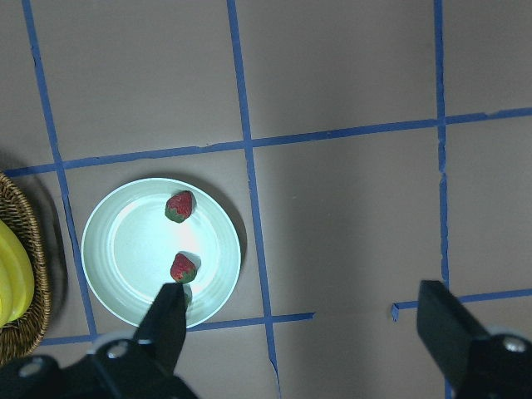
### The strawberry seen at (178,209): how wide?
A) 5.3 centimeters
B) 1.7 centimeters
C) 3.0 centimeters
C

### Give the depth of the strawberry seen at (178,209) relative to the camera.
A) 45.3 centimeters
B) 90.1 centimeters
A

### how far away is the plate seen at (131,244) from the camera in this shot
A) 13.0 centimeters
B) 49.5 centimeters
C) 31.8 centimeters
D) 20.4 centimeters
B

